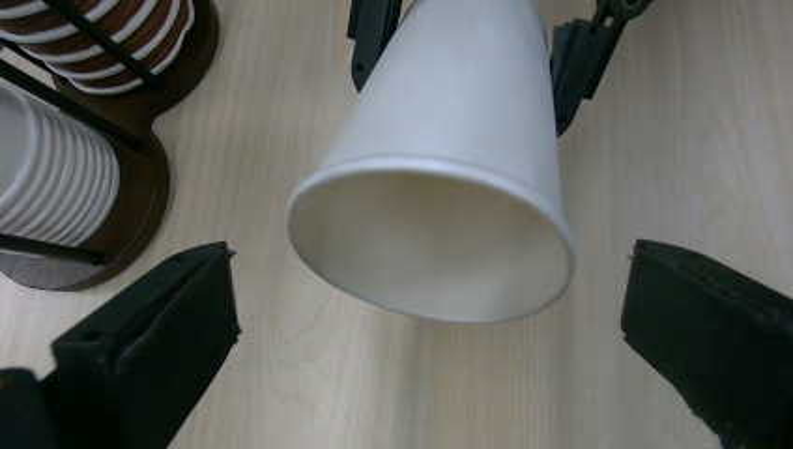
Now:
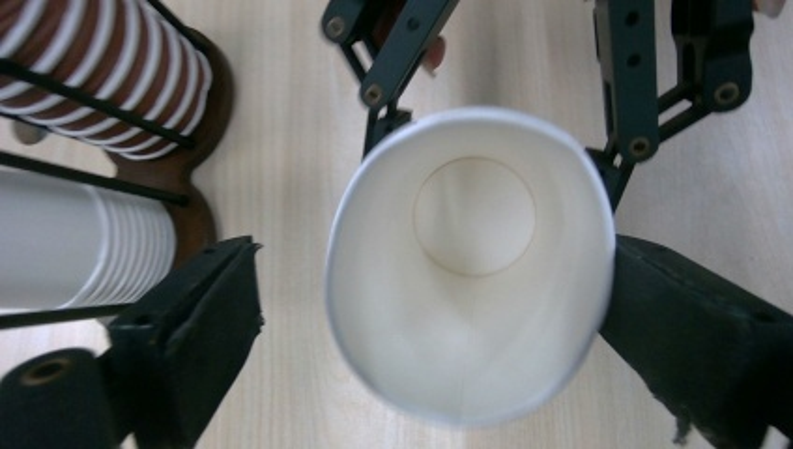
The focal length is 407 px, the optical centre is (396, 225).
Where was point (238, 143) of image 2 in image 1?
[212, 94]
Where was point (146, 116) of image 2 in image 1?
[113, 36]
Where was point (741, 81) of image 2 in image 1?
moved
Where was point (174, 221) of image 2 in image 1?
[121, 165]
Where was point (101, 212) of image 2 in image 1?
[32, 128]
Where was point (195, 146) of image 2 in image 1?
[163, 88]
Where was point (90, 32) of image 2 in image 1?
out of view
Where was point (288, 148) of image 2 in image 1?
[268, 106]
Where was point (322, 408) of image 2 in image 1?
[261, 399]
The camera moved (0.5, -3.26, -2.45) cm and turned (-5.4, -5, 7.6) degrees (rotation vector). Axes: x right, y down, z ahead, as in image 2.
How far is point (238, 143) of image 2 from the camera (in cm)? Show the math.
Same point in image 1: (212, 94)
Lens distortion: small
Corrected for the turn = (212, 94) rotated by (5.4, 5, -7.6) degrees = (230, 80)
Parallax in y = 80 - 143 = -63 px
Pixels from centre = 80 - 225 = -145 px
Depth = (focal length * move down - pixels from centre * move ahead) / parallax = (407 * (-3.26) - (-145) * (-2.45)) / (-63) = (-1326.82 - 355.25) / (-63) = -1682.07 / (-63) = 26.7 cm
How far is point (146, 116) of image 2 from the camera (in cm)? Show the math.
Same point in image 1: (113, 36)
Lens distortion: small
Corrected for the turn = (113, 36) rotated by (5.4, 5, -7.6) degrees = (128, 37)
Parallax in y = 37 - 116 = -79 px
Pixels from centre = 37 - 225 = -188 px
Depth = (focal length * move down - pixels from centre * move ahead) / parallax = (407 * (-3.26) - (-188) * (-2.45)) / (-79) = (-1326.82 - 460.6) / (-79) = -1787.42 / (-79) = 22.6 cm
